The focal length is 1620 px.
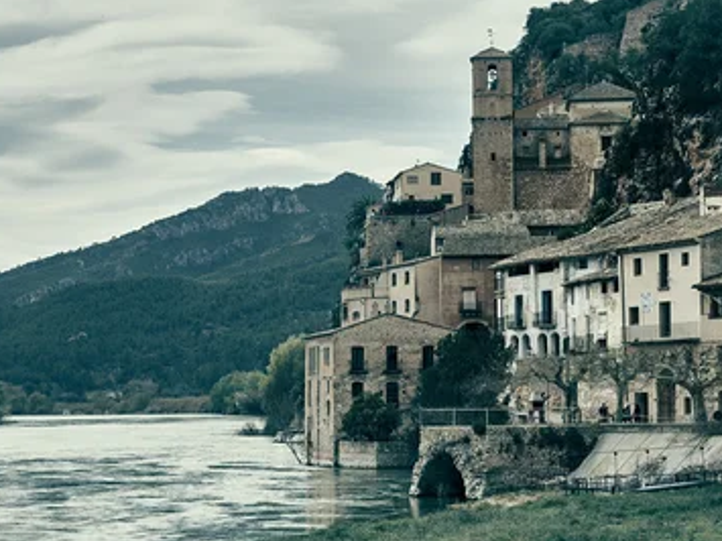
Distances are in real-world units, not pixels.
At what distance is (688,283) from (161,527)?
24544 mm

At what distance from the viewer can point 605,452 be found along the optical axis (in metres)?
60.6

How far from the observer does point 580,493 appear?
5473 centimetres

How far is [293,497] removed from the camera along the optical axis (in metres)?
69.5

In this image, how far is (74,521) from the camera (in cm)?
6031

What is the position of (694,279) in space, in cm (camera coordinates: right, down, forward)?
(1371, 38, 6664)

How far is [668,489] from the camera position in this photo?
2018 inches

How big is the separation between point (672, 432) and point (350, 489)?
20171 mm

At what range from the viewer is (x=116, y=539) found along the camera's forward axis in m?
53.0

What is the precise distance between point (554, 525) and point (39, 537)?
19.2m

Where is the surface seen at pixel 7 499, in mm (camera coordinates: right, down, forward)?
(-15603, 10089, 71025)

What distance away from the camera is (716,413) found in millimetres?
60445

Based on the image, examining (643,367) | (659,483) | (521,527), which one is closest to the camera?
(521,527)

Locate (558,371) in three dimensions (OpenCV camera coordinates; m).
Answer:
(8.70, 4.44, 71.44)

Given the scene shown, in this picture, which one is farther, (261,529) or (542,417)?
(542,417)

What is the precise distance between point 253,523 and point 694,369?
1668cm

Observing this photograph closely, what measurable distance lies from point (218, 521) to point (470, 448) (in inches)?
484

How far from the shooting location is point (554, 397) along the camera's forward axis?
75.7 m

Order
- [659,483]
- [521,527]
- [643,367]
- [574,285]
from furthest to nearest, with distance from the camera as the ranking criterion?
[574,285] → [643,367] → [659,483] → [521,527]

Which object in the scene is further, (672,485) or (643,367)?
(643,367)

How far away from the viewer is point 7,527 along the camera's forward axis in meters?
58.0

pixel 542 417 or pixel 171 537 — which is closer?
pixel 171 537

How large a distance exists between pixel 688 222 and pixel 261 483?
24.2 m
